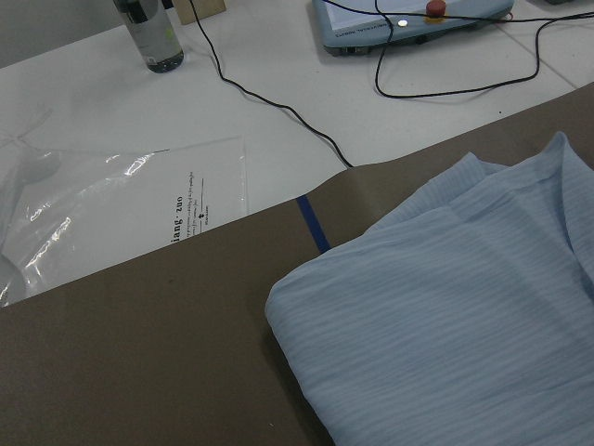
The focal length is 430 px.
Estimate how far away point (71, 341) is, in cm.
35.9
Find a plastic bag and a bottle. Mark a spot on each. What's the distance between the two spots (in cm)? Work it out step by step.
Plastic bag: at (121, 204), depth ≈ 57.4 cm
Bottle: at (148, 33), depth ≈ 69.8 cm
Gap in the image plane ≈ 28.3 cm
Depth gap = 69.8 - 57.4 = 12.4 cm
Straight-line distance = √(gap in the image plane² + depth gap²) = √(28.3² + 12.4²) = 30.9 cm
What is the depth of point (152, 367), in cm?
33.2
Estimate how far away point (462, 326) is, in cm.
30.0
